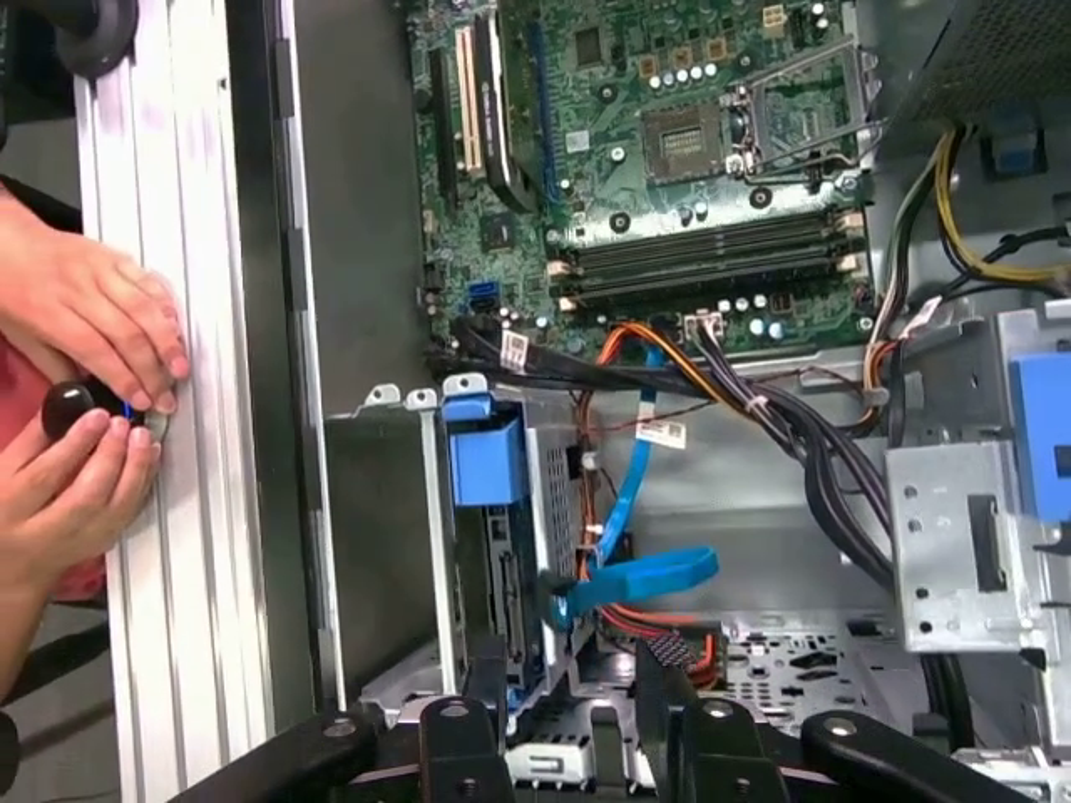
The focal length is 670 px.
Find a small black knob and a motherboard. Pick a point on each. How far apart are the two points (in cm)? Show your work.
Small black knob: at (69, 400), depth ≈ 44.4 cm
Motherboard: at (638, 159), depth ≈ 37.0 cm
Offset across the image ≈ 39.6 cm
Depth offset = 44.4 − 37.0 = 7.4 cm
Total distance = √(offset across the image² + depth offset²) = √(39.6² + 7.4²) = 40.3 cm
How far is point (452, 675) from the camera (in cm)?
24.6
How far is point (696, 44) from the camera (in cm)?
36.1
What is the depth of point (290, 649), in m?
0.25
